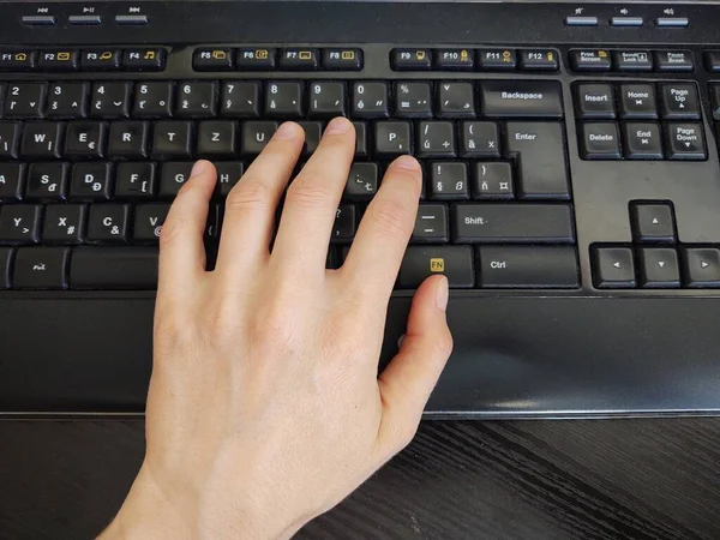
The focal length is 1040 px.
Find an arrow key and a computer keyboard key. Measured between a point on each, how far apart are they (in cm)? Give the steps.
Arrow key: at (652, 223), depth ~ 44.2 cm
Computer keyboard key: at (513, 223), depth ~ 44.5 cm
Difference across the image ~ 5.9 cm
Depth difference = 44.5 - 44.2 = 0.3 cm
Distance = sqrt(difference across the image**2 + depth difference**2) = sqrt(5.9**2 + 0.3**2) = 5.9 cm
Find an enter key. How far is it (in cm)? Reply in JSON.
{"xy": [539, 159], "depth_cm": 45.1}
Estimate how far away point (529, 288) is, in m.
0.44
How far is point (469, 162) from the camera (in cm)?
45.1
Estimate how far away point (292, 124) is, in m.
0.45
